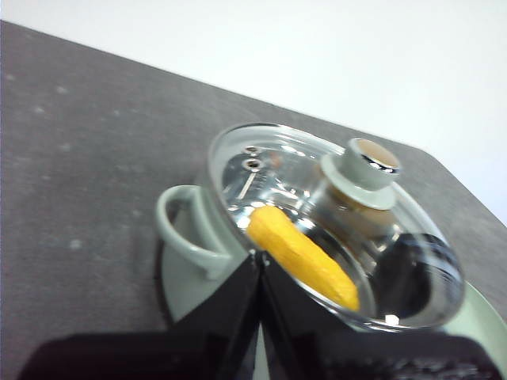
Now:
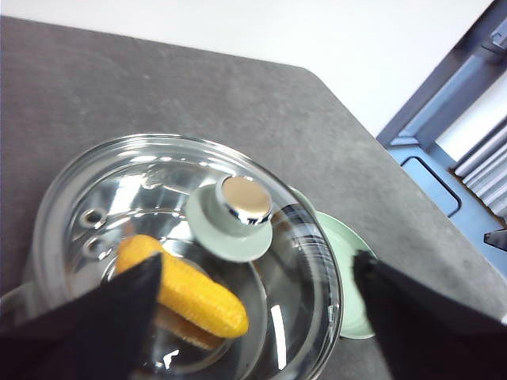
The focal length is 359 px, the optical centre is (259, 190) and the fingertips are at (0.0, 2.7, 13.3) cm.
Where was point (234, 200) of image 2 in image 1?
[368, 152]
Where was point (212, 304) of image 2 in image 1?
[325, 271]
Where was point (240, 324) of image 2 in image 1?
[351, 299]
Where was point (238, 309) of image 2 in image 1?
[349, 284]
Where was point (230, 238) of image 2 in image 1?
[357, 187]
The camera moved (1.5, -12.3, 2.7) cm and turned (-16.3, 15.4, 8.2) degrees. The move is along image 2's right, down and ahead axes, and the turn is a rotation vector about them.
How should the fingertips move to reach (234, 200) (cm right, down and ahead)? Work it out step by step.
Match in image 1: (368, 152)
Lens distortion: small
Corrected for the turn = (368, 152) rotated by (16.3, -15.4, -8.2) degrees = (258, 37)
Parallax in y = 37 - 200 = -163 px
Pixels from centre = 37 - 190 = -153 px
Depth = (focal length * move down - pixels from centre * move ahead) / parallax = (359 * (-12.3) - (-153) * 2.7) / (-163) = (-4415.7 - (-413.1)) / (-163) = -4002.6 / (-163) = 24.6 cm
Right of the camera = (x - centre x) * depth / focal length = (234 - 259) * 24.6 / 359 = -1.7 cm
Down from the camera = (y - centre y) * depth / focal length = (200 - 190) * 24.6 / 359 = 0.7 cm
Offset = (right, down, depth) - fingertips = (-1.7, 0.7, 24.6) - (0.0, 2.7, 13.3) = (-1.7, -2.0, 11.3) cm
Between the fingers? no
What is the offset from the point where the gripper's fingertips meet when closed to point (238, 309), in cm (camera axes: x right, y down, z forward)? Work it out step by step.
Match in image 1: (349, 284)
Lens distortion: small
Corrected for the turn = (349, 284) rotated by (16.3, -15.4, -8.2) degrees = (254, 172)
Parallax in y = 172 - 309 = -137 px
Pixels from centre = 172 - 190 = -18 px
Depth = (focal length * move down - pixels from centre * move ahead) / parallax = (359 * (-12.3) - (-18) * 2.7) / (-137) = (-4415.7 - (-48.6)) / (-137) = -4367.1 / (-137) = 31.9 cm
Right of the camera = (x - centre x) * depth / focal length = (238 - 259) * 31.9 / 359 = -1.9 cm
Down from the camera = (y - centre y) * depth / focal length = (309 - 190) * 31.9 / 359 = 10.6 cm
Offset = (right, down, depth) - fingertips = (-1.9, 10.6, 31.9) - (0.0, 2.7, 13.3) = (-1.9, 7.9, 18.6) cm
Between the fingers? no
